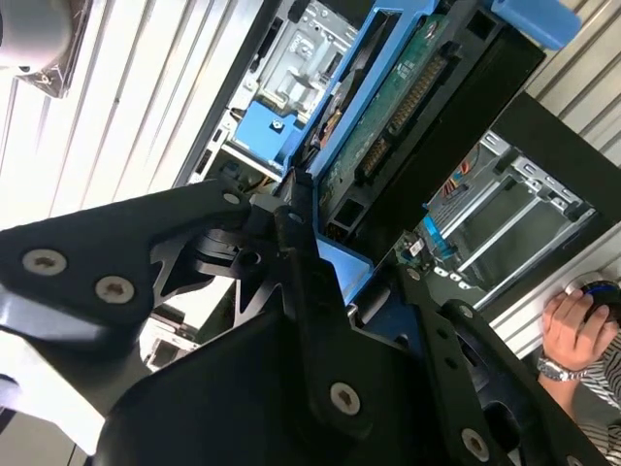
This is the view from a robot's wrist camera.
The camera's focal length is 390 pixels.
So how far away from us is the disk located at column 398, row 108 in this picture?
The disk located at column 398, row 108 sits about 11.7 cm away.
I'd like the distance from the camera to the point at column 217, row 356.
Approximately 6.8 cm.
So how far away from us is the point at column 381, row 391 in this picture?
7.6 cm from the camera.
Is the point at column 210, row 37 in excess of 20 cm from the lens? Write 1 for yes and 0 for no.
1
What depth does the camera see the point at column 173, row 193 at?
It's roughly 9.8 cm from the lens.
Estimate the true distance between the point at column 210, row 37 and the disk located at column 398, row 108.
My estimate is 40.4 cm.
